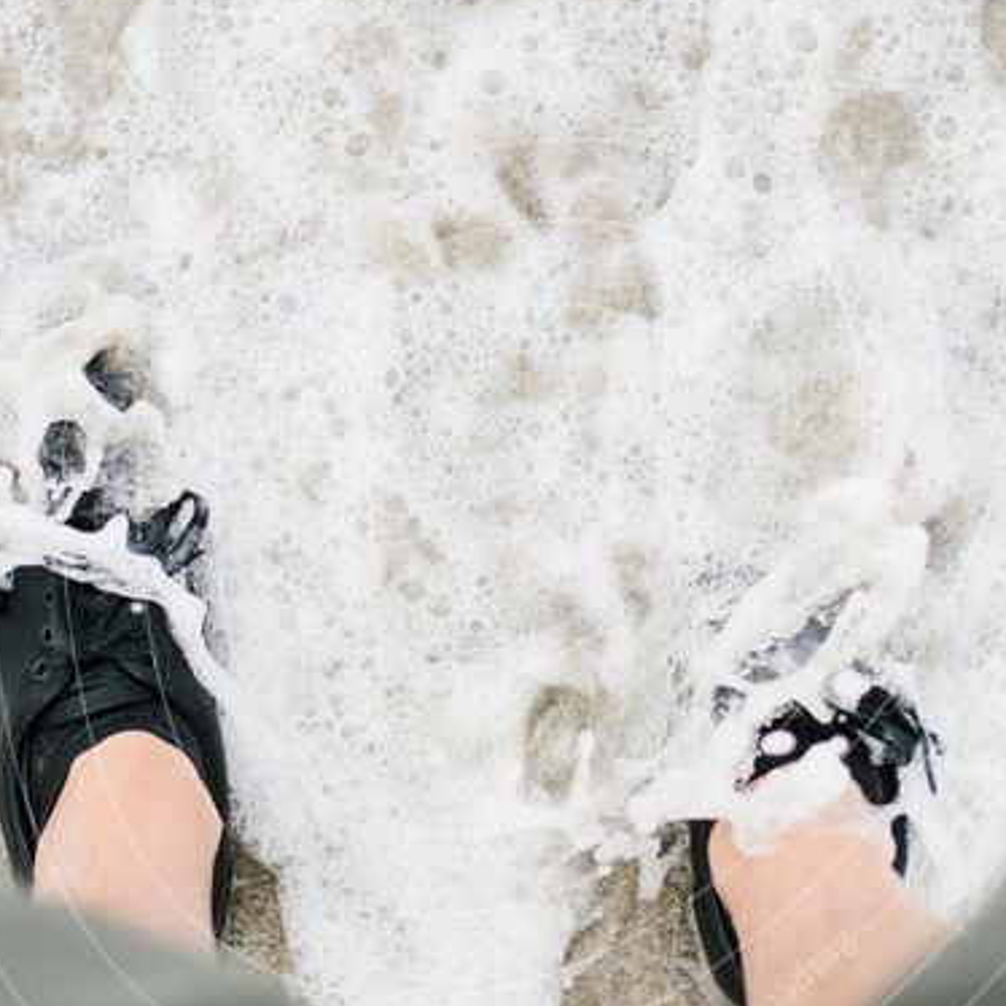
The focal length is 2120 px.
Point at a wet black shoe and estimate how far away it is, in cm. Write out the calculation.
Location: (90, 684)
Endpoints: (25, 883), (111, 512)
Size in pixels = √((111 - 25)² + (883 - 512)²) = 381 px
Physical size ≈ 17.0 cm
Distance = focal length · physical size / size in pixels = 2120 · 17.0 / 381 = 94.6 cm
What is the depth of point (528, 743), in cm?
94.4
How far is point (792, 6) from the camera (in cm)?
93.8
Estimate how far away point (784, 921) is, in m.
0.913
